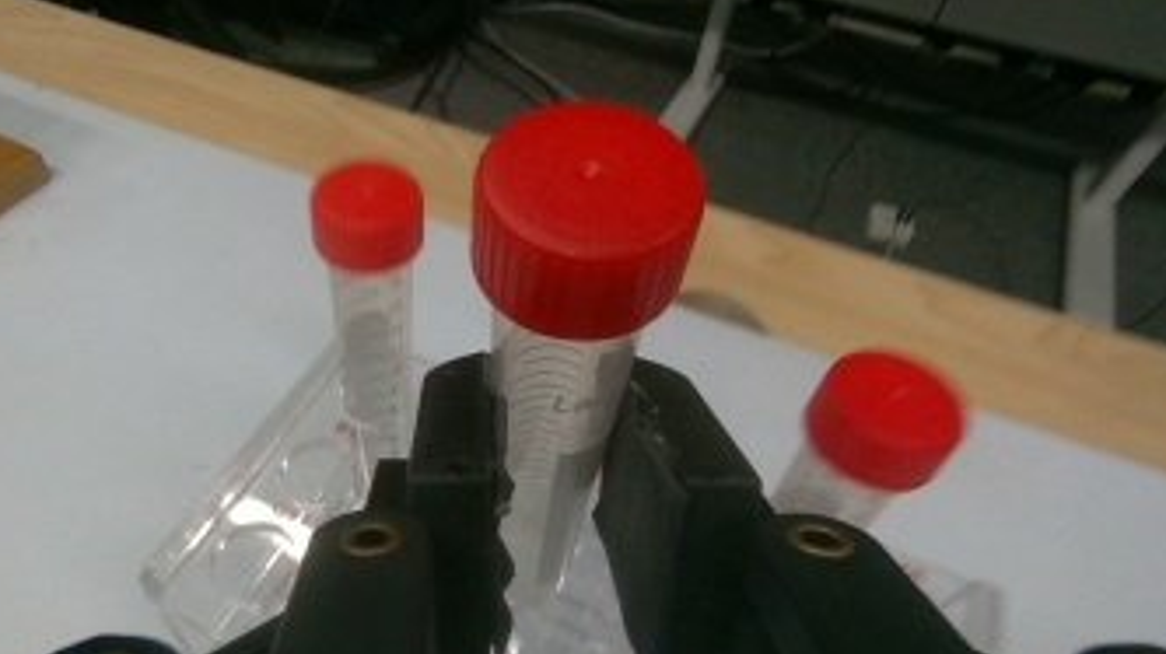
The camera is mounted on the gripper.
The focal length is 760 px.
Input: If a hand at the photo's centre retreats from the red-capped test tube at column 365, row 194, does it go left or right?
Output: right
Input: To swap the places of the red cap at column 586, row 204 and the red-capped test tube, which way in the image must the red cap at column 586, row 204 move, right or left?
Output: left
Input: Making a collage where they overlap and the real depth order is kept, which of the red cap at column 586, row 204 or the red-capped test tube goes behind?
Output: the red-capped test tube
Input: With fake shallow focus locked on the nearest part of the scene, which of the red-capped test tube or the red cap at column 586, row 204 would look softer?
Output: the red-capped test tube
